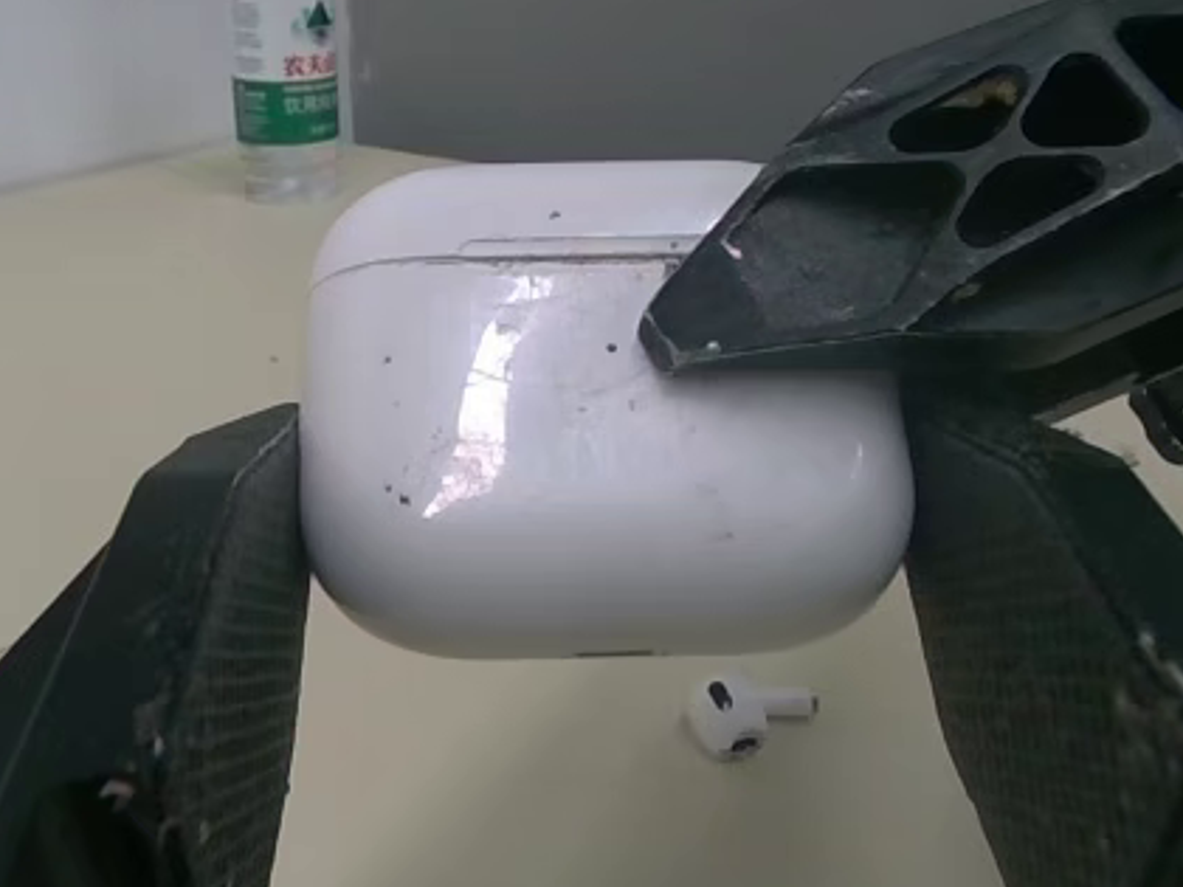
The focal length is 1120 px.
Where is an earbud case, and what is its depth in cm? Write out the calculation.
Position in the image: (545, 429)
Edges: (298, 414), (898, 404)
Size in pixels = √((898 − 298)² + (414 − 404)²) = 600 px
Physical size ≈ 4.9 cm
Depth = focal length × physical size / size in pixels = 1120 × 4.9 / 600 = 9.1 cm
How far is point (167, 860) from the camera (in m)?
0.061
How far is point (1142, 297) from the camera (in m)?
0.081
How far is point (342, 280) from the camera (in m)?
0.098
